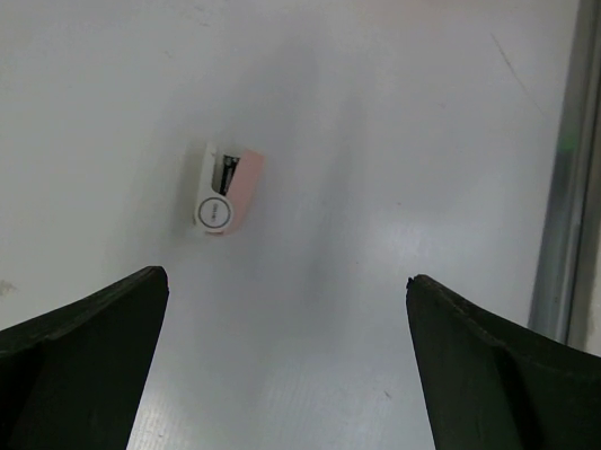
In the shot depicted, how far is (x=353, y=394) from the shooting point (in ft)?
1.05

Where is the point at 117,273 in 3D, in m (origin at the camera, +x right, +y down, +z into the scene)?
(-0.123, 0.033, 0.296)

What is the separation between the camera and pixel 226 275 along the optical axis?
0.31 m

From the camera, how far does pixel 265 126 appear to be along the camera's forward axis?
0.34 metres

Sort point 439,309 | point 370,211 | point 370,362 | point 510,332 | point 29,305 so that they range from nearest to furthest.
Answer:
1. point 510,332
2. point 439,309
3. point 29,305
4. point 370,362
5. point 370,211

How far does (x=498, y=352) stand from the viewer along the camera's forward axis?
80mm

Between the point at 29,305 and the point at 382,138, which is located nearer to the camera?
the point at 29,305

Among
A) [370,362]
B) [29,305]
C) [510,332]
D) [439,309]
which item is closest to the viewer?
[510,332]

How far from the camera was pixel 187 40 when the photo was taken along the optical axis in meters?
0.34

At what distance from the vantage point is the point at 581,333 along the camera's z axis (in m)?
0.37

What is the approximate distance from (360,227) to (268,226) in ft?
0.23

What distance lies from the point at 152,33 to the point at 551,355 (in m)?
0.34

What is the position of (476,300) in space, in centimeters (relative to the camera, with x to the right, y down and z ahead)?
(14.3, 6.1, 35.7)

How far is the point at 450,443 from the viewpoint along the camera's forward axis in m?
0.10

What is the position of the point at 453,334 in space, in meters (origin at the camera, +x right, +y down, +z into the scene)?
(0.036, 0.026, 0.104)

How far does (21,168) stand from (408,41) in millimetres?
317

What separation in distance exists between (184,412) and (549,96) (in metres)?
0.41

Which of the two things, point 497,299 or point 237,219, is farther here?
point 497,299

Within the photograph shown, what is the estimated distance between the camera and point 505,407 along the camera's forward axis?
7.7cm

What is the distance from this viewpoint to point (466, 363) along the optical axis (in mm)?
96

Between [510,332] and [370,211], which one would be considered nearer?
[510,332]

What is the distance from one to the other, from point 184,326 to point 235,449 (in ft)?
0.29

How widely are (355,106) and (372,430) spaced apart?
9.79 inches
